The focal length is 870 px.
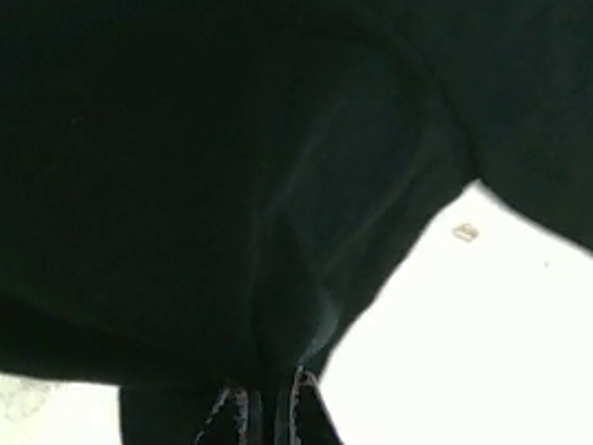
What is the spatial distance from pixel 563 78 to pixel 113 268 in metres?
0.140

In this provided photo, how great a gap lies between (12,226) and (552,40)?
155 mm

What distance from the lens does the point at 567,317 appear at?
29.2cm

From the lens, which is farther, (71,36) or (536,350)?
(536,350)

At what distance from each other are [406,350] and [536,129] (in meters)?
0.077

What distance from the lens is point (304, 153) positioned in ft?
0.703

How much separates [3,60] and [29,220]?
0.120 ft

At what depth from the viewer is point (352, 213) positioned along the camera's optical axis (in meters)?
0.230

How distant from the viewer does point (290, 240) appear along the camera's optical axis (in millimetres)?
215

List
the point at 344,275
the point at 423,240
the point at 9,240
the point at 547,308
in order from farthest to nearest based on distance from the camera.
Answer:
the point at 547,308, the point at 423,240, the point at 344,275, the point at 9,240

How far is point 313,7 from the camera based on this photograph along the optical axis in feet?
0.722

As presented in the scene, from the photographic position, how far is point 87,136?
0.203 m

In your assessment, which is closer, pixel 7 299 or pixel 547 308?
pixel 7 299

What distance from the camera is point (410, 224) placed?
250 mm

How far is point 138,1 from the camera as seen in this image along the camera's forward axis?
8.13 inches

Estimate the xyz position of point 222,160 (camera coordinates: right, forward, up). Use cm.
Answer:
(-1.8, 20.7, 1.4)

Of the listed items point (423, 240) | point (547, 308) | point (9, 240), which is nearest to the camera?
point (9, 240)

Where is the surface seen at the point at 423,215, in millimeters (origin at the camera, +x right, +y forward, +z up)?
(37, 253, 2)

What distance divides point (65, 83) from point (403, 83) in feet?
0.285

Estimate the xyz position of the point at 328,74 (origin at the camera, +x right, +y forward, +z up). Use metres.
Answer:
(0.008, 0.219, 0.036)

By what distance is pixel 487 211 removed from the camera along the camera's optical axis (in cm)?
27.2

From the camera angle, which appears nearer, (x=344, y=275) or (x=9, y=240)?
(x=9, y=240)

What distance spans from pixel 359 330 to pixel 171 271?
80 millimetres
